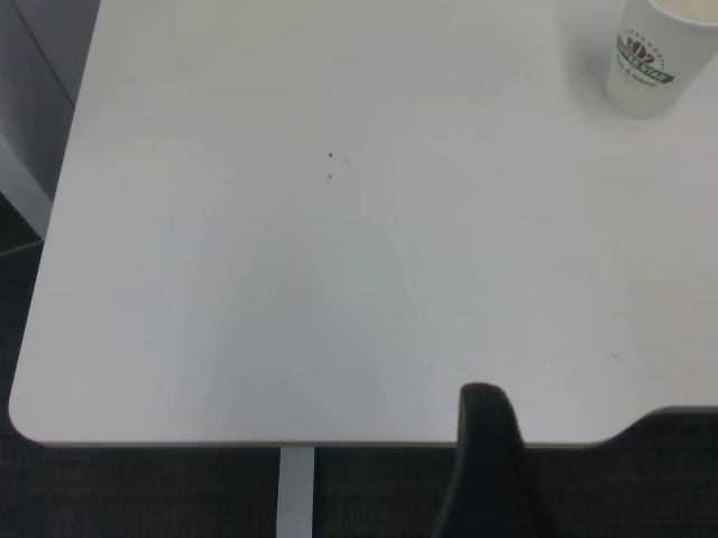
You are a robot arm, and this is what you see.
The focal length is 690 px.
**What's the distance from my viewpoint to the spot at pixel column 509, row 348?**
Approximately 0.497 m

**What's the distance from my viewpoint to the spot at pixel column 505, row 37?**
Approximately 0.624 m

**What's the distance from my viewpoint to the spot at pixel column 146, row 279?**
Approximately 0.527 m

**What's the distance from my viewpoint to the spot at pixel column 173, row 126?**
Approximately 0.589 m

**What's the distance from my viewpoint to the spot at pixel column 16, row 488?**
Approximately 1.187 m

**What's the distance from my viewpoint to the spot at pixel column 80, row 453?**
Approximately 1.208 m

